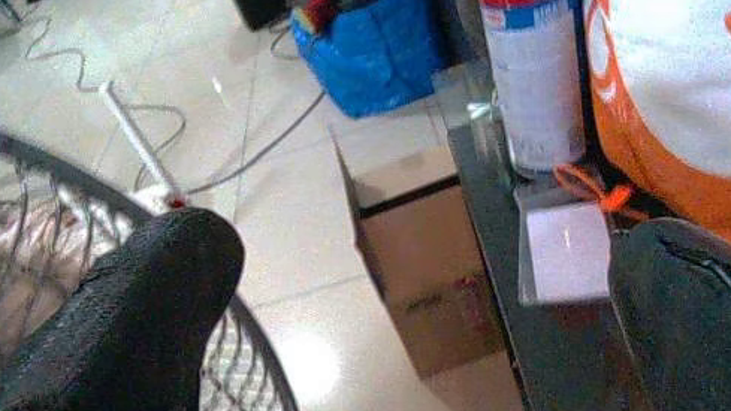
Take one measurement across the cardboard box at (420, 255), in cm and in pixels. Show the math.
Real size ≈ 35.1 cm
Endpoints: (392, 163), (454, 366)
Size in the image = √((454 - 392)² + (366 - 163)²) = 212 px
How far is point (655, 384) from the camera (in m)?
0.09
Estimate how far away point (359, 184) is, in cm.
104.8
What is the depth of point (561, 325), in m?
0.39
